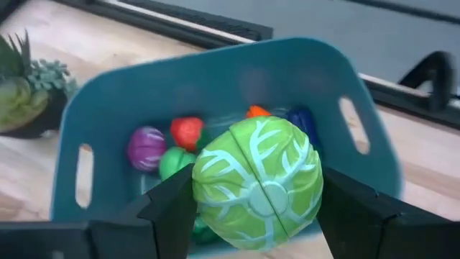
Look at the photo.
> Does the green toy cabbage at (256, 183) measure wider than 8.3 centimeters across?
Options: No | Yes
No
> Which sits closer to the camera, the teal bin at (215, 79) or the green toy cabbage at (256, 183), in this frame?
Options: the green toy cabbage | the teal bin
the green toy cabbage
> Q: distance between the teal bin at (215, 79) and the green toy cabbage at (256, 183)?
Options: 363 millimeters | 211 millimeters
211 millimeters
